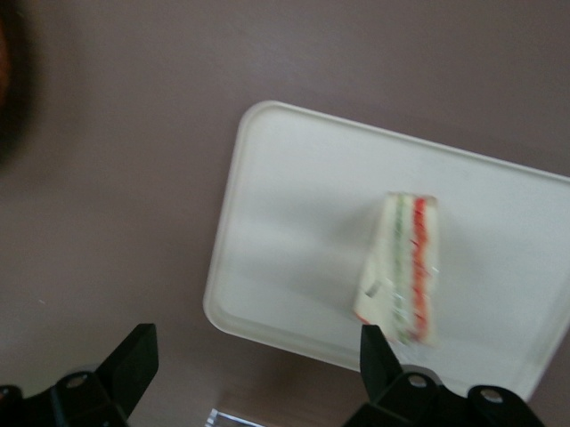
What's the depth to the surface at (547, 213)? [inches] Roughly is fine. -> The camera is 13 inches from the surface at (547, 213).
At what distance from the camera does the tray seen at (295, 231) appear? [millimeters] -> 378 millimeters, roughly.
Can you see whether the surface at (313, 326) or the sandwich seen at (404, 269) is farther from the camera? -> The surface at (313, 326) is more distant.
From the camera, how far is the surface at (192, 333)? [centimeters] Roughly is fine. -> 43 centimeters or so.
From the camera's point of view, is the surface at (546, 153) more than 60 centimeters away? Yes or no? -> no
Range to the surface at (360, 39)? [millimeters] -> It's 325 millimeters away.
